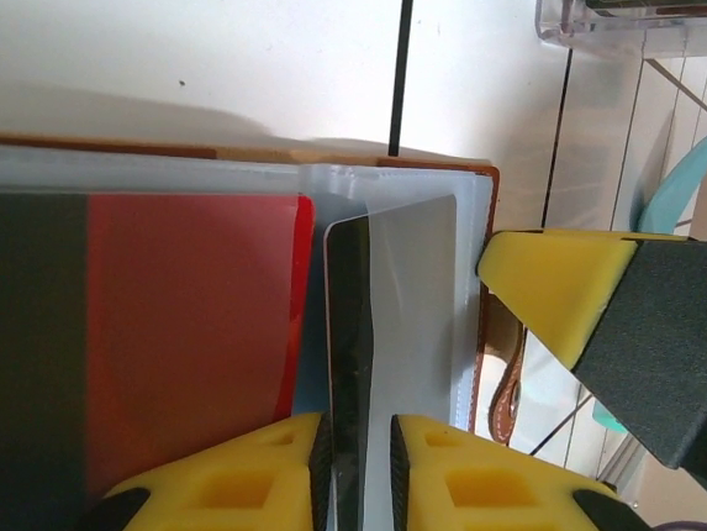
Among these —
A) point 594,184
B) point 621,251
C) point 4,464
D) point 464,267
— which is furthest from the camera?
point 594,184

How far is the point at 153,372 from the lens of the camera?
6.8 centimetres

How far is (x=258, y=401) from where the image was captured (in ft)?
0.270

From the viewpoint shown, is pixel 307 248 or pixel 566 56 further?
pixel 566 56

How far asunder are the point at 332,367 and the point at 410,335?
3.2cm

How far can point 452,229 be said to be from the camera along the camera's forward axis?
0.137 m

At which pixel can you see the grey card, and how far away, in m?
[411, 293], 0.125 m

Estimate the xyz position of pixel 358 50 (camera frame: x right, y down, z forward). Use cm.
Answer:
(0.1, -4.4, 9.8)

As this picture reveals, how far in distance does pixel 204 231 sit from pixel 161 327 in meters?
0.015

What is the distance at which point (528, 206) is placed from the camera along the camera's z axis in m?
0.177

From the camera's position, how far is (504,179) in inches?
6.23

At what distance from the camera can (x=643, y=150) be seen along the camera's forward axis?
284 mm

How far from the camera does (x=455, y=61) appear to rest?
12.5 cm

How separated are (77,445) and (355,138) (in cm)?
7.4

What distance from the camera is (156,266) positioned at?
0.213 feet

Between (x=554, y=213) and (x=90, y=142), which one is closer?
(x=90, y=142)

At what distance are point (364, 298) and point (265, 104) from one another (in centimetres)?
4.6

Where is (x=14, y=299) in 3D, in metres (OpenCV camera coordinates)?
(-0.038, 0.004, 0.054)
